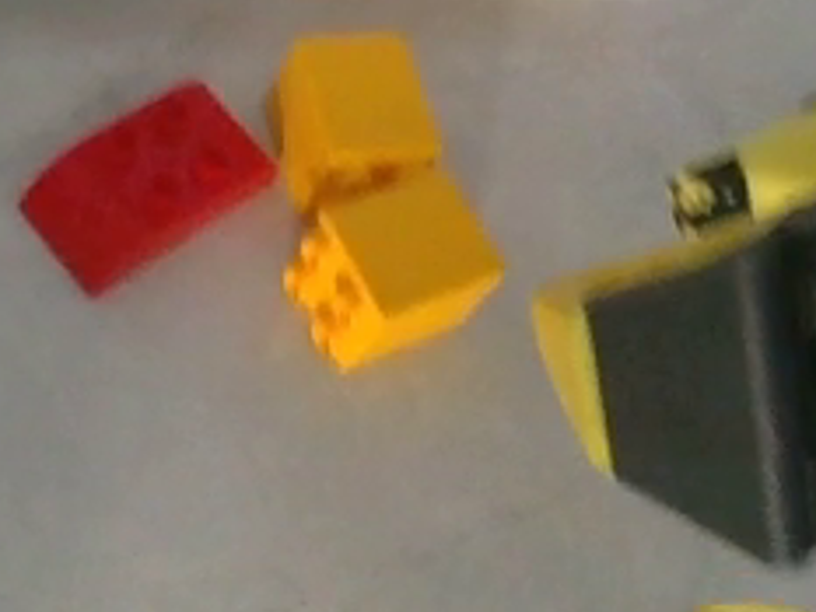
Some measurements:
If columns are counted from the image's left edge, is the red lego at (145, 183)'s column number minus the yellow lego at (393, 264)'s positive or negative? negative
Suppose the yellow lego at (393, 264) is dragged straight away from the red lego at (145, 183). Which way does it move in the camera's view, left or right? right
